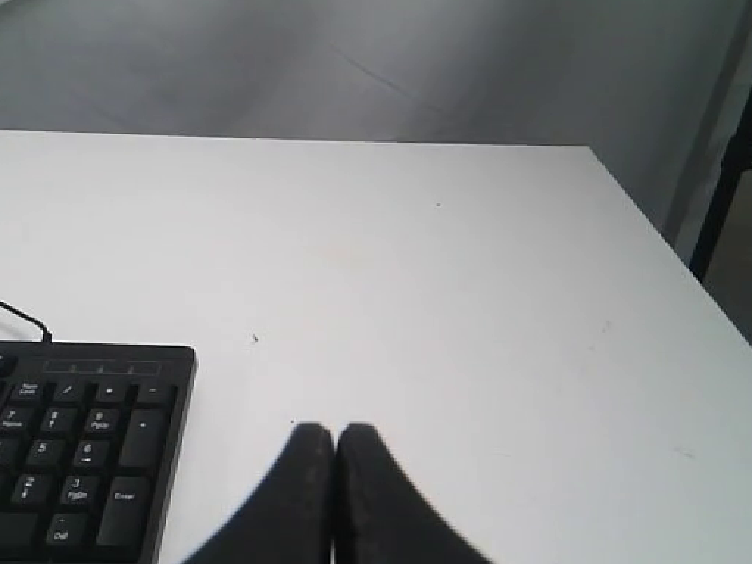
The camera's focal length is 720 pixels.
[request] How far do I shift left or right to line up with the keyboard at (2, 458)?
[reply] Left: 5.4 inches
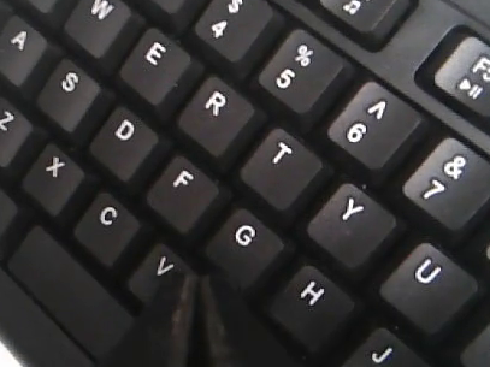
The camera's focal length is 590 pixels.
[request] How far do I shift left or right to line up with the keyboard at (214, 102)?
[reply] Right: 0.2 inches
